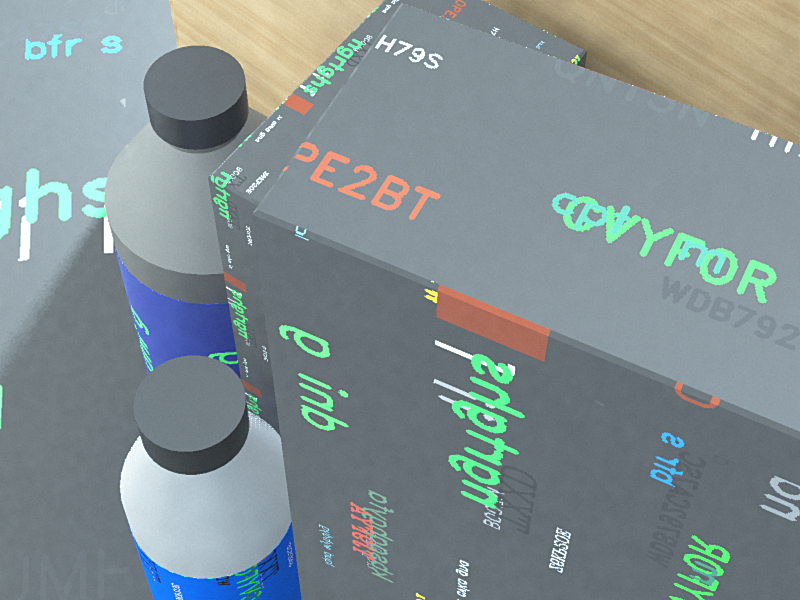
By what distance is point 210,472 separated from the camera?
1.325ft

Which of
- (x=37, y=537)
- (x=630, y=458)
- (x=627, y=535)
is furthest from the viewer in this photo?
(x=37, y=537)

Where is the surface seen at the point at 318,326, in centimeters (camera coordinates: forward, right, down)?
(26.6, -1.5, 0.5)

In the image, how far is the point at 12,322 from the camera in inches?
22.98

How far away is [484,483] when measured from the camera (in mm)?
283

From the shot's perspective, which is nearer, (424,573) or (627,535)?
(627,535)

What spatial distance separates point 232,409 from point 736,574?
0.558 ft

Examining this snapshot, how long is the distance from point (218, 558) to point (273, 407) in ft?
0.234

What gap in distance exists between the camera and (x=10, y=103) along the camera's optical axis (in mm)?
649

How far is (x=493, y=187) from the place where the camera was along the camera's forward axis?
25.0 centimetres

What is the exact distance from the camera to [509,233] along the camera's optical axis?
244mm

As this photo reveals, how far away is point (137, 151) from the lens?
46.0 cm

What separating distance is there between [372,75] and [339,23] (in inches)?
10.59

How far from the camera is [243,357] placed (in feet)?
1.528

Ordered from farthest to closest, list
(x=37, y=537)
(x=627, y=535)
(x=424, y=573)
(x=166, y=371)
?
1. (x=37, y=537)
2. (x=166, y=371)
3. (x=424, y=573)
4. (x=627, y=535)

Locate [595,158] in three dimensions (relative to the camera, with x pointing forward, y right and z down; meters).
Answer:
(0.254, 0.033, -0.024)

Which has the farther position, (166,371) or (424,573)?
(166,371)

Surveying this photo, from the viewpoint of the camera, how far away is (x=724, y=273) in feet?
0.787

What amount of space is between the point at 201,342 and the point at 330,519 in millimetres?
171

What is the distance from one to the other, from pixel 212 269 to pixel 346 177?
0.213 meters

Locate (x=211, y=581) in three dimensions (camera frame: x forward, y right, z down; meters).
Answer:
(0.433, -0.055, 0.082)

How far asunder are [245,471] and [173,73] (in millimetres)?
120
